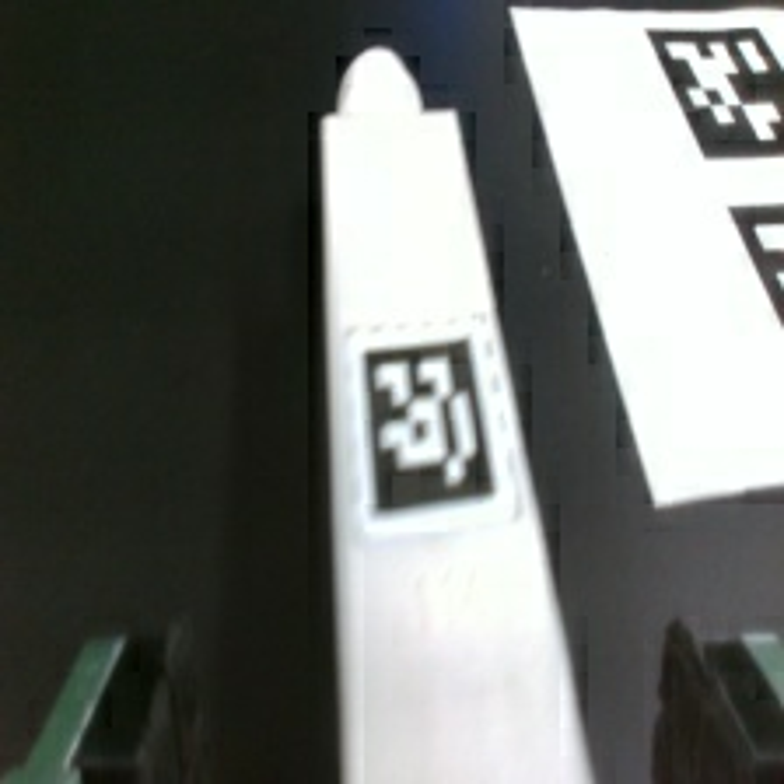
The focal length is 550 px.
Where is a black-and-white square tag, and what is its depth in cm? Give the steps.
Location: (425, 421)
Opposite edges: (374, 431), (482, 418)
Apparent size = √((482 - 374)² + (431 - 418)²) = 109 px
Physical size ≈ 1.8 cm
Distance = focal length × physical size / apparent size = 550 × 1.8 / 109 = 9.1 cm
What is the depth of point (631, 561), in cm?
12.2
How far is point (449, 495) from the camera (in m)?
0.087
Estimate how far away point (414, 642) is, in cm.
7.7
